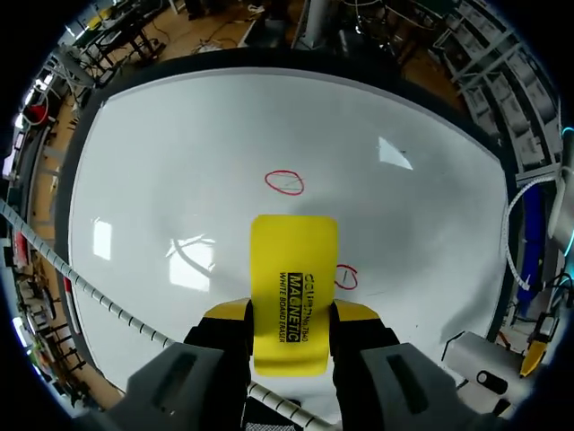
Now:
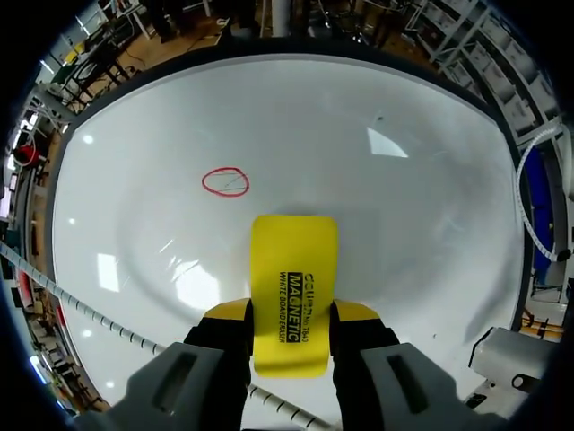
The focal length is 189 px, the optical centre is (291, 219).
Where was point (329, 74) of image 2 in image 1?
[370, 106]
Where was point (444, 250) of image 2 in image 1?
[432, 259]
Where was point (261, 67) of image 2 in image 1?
[316, 86]
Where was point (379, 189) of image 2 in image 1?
[393, 207]
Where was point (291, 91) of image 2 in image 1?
[341, 116]
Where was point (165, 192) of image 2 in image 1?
[228, 180]
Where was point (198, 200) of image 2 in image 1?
[260, 193]
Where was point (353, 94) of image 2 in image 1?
[386, 128]
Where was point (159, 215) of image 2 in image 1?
[219, 198]
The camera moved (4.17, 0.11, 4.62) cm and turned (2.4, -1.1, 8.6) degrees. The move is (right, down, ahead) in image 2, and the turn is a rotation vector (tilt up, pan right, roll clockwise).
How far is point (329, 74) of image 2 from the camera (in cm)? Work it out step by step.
Match in image 1: (370, 106)
Lens distortion: too large to triangulate
Estimated depth ≈ 14.9 cm
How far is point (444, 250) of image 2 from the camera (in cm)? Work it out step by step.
Match in image 1: (432, 259)
Lens distortion: too large to triangulate
Estimated depth ≈ 13.3 cm
